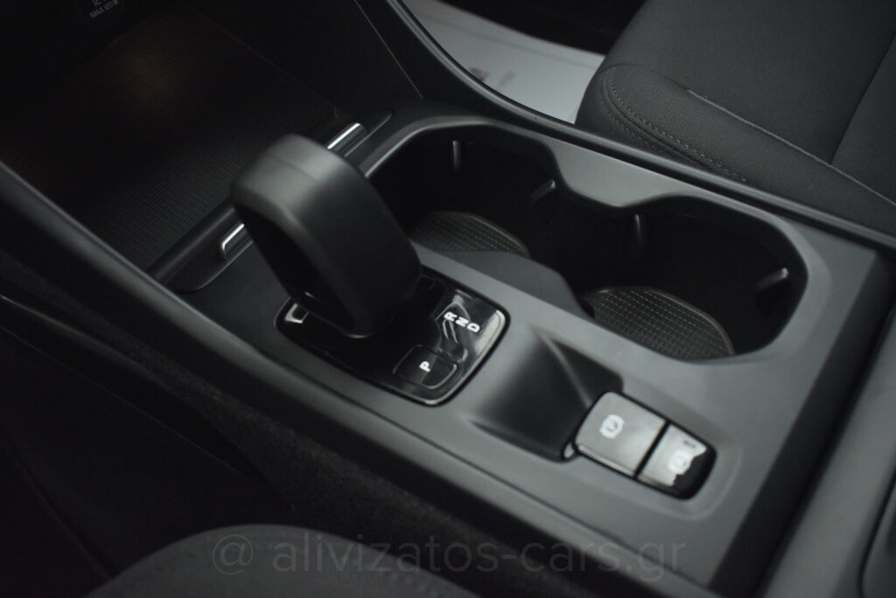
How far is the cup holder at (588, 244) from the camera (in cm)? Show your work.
Endpoints: (377, 170), (791, 315)
Real span ≈ 20.5 cm
Span in pixels = √((791 − 377)² + (315 − 170)²) = 439 px
Focal length ≈ 820 px
Distance = focal length × real span ÷ span in pixels = 820 × 20.5 ÷ 439 = 38.3 cm
